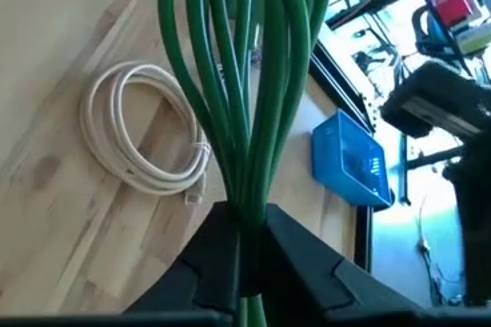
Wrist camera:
I'd like to know the width of the blue bin.
A: 8.9 cm B: 17.2 cm
=> B
Estimate the camera's range to the blue bin.
A: 247.6 cm B: 128.3 cm C: 66.5 cm D: 477.8 cm
=> C
